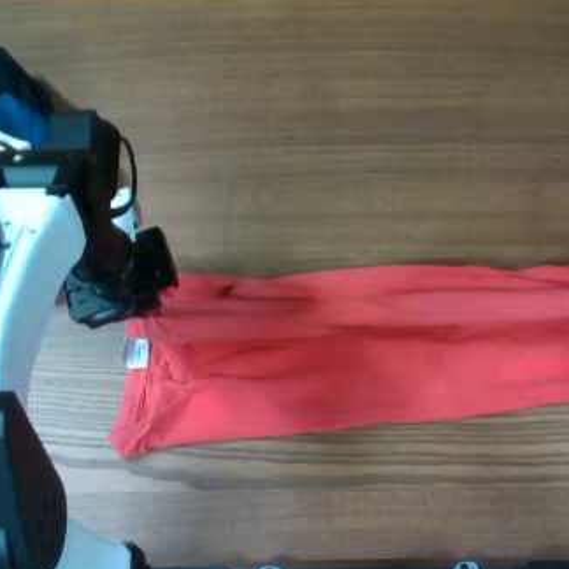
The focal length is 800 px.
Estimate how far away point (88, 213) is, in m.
0.601
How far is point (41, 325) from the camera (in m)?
0.522
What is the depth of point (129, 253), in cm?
70.6
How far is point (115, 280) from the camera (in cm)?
70.3
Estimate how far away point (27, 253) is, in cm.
51.6
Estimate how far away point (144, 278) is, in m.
0.739
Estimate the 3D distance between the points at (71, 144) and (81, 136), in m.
0.011
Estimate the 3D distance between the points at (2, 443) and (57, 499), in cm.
7.8
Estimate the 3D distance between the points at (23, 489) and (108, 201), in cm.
26.5
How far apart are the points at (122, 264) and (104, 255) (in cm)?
2.9
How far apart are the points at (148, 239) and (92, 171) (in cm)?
16.6
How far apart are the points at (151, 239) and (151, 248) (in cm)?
0.9
